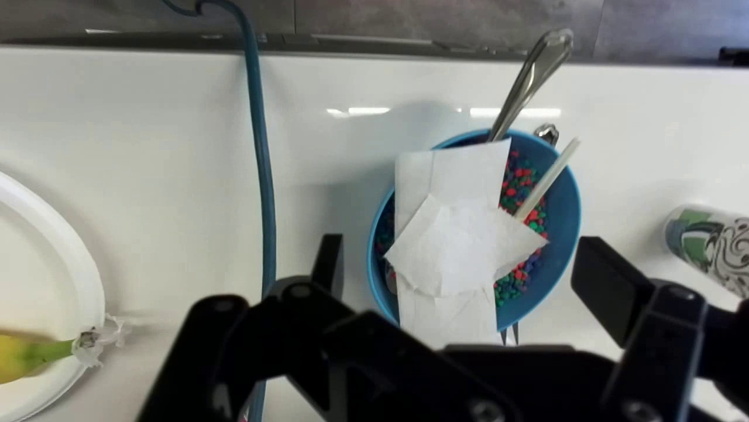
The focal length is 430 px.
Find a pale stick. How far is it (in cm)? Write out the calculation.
Position in the image: (547, 178)
Edge pixels: (518, 220), (578, 138)
Size in the image = √((578 - 518)² + (220 - 138)²) = 102 px
Actual size ≈ 7.7 cm
Distance = focal length × actual size / size in the image = 430 × 7.7 / 102 = 32.5 cm
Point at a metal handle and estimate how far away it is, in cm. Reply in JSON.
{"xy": [529, 82], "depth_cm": 26.6}
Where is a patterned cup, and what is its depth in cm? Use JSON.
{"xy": [705, 240], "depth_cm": 40.8}
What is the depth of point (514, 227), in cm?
32.2
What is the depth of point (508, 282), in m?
0.358
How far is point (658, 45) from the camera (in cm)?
150.9
